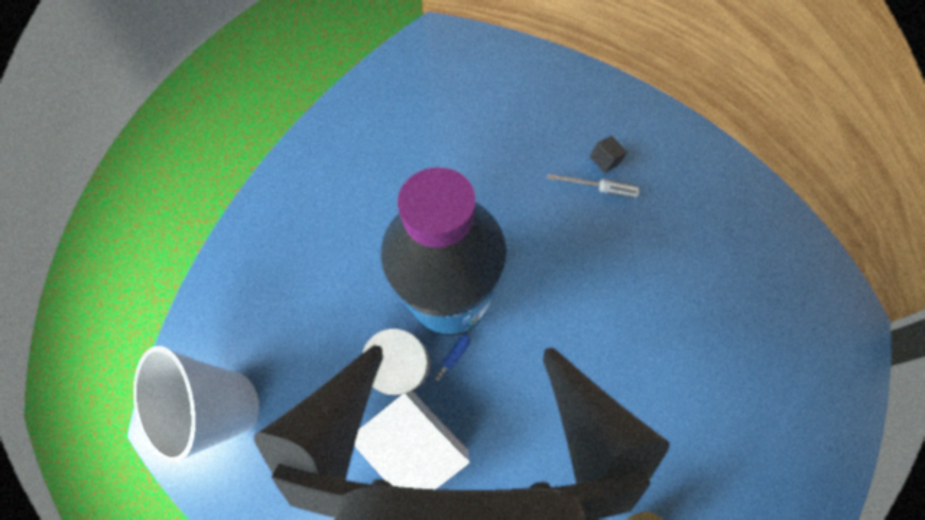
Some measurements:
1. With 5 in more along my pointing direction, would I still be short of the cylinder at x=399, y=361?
no
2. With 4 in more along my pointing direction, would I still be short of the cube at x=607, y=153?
yes
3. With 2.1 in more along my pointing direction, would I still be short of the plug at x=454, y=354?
yes
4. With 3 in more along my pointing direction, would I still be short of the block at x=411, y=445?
no
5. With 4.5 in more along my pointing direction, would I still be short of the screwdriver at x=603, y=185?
yes
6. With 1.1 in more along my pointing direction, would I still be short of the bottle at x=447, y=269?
no
